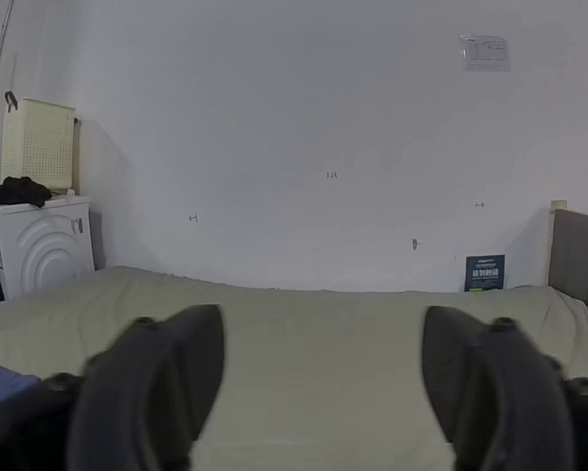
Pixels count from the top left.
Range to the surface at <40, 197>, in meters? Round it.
1.2 metres
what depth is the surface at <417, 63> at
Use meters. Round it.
1.1 metres
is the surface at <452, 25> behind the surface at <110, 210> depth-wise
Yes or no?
no
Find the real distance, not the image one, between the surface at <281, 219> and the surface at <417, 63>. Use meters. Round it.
0.9 metres
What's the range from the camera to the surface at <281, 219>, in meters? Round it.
1.4 metres
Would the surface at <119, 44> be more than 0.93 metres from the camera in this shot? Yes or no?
yes
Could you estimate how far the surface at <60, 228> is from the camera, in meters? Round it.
1.3 metres
